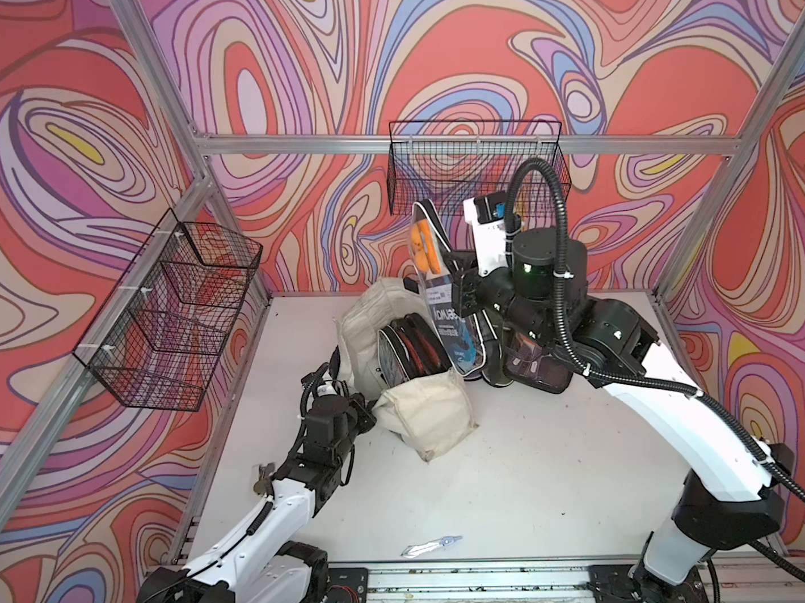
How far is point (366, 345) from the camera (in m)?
1.02
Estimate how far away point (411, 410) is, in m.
0.79
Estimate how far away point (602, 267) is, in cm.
120.4
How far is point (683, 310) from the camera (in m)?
1.17
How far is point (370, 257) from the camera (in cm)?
117.1
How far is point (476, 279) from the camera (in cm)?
49.9
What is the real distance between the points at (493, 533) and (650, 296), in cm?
83.9
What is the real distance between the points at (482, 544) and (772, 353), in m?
0.70
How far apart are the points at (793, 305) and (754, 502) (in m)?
0.57
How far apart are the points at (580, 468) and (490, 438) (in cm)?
20.1
